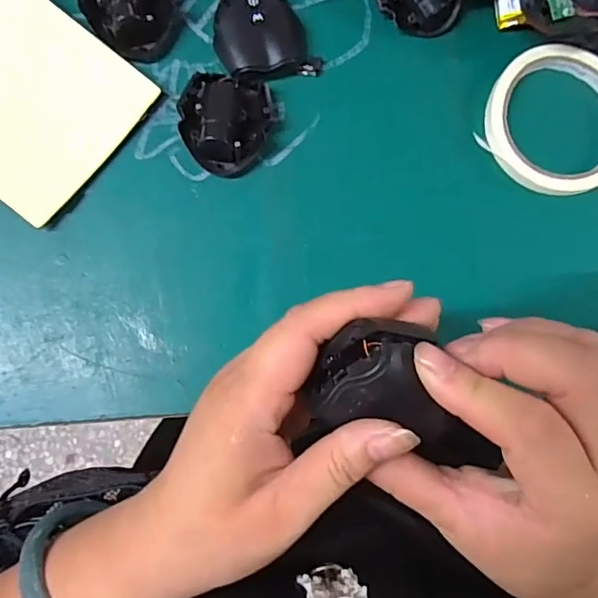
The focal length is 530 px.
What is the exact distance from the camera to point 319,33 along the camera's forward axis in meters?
0.337

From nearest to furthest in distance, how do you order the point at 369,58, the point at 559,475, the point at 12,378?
the point at 559,475
the point at 12,378
the point at 369,58

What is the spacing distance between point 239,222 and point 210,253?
26 mm

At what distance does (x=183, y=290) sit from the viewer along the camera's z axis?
0.316 meters

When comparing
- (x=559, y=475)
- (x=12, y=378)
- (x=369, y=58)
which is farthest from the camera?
(x=369, y=58)

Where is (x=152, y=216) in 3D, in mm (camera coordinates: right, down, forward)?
(-87, -49, 316)

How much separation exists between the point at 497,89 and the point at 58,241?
0.286 meters

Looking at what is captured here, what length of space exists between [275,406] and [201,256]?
5.77 inches

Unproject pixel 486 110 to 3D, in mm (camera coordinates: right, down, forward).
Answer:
(119, -121, 341)

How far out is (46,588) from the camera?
21.8 centimetres

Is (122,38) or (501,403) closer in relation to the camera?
(501,403)

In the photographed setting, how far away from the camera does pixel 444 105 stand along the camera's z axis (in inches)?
13.52

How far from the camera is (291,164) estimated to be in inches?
12.99

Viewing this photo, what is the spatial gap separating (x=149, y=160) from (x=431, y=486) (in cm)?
24.0

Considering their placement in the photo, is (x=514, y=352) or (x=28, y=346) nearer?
(x=514, y=352)

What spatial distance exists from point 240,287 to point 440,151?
15.5cm

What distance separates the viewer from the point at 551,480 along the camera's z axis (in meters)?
0.172

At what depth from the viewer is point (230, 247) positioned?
0.320 m

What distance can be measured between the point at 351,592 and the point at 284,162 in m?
0.235

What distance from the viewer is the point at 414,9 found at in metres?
0.327

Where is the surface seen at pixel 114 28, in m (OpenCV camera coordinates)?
(-0.106, -0.156, 0.307)

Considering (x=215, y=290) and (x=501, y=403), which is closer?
(x=501, y=403)

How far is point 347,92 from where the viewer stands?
33.9 cm
